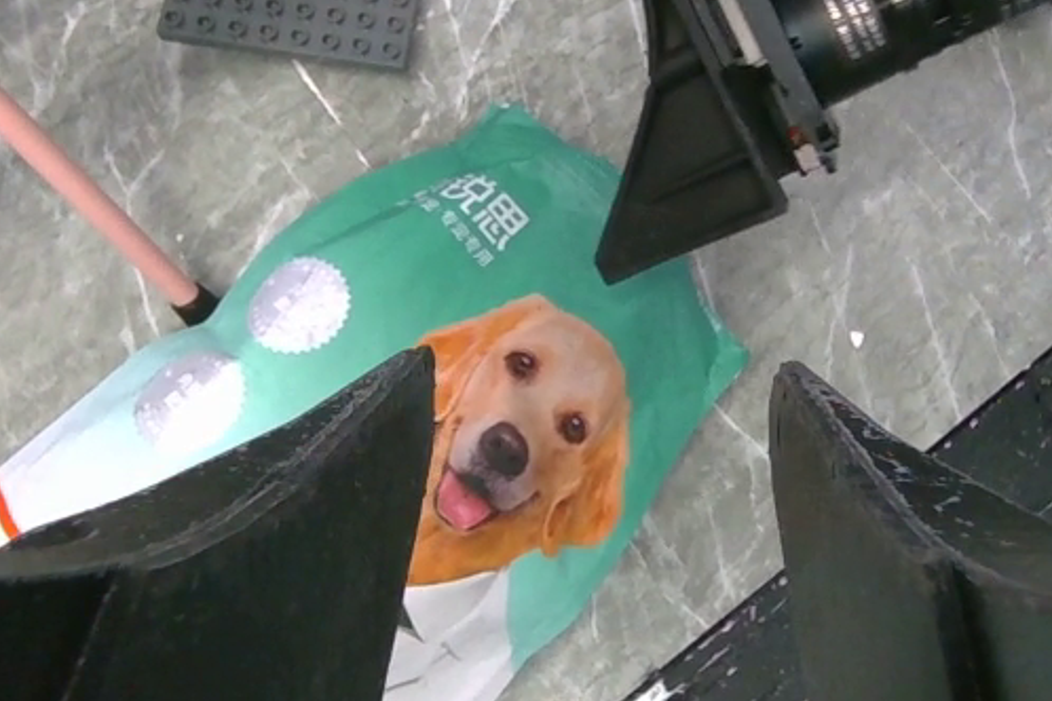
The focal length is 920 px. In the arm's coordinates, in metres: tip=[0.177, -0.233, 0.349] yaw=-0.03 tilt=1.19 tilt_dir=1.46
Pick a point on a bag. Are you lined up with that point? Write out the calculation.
Bag: at (440, 256)
Going straight down, the gripper lands at: (514, 475)
Error right in the picture ≈ -0.035 m
Error up in the picture ≈ 0.090 m
Picture right, in the arm's axes = (cos(yaw), sin(yaw)) = (cos(-0.03), sin(-0.03)) = (1.000, -0.030)
Picture up, in the arm's axes = (-sin(yaw), cos(yaw)) = (0.030, 1.000)
Move = error right × picture right + error up × picture up = -0.035 × (1.000, -0.030) + 0.090 × (0.030, 1.000) = (-0.032, 0.091) m
Goal = tip + move = (0.177, -0.233) + (-0.032, 0.091) = (0.145, -0.142) m
Distance to move = √((-0.032)² + 0.091²) = 0.096 m
Lined up (within 0.02 m)? 0.096 ≥ 0.02, so no
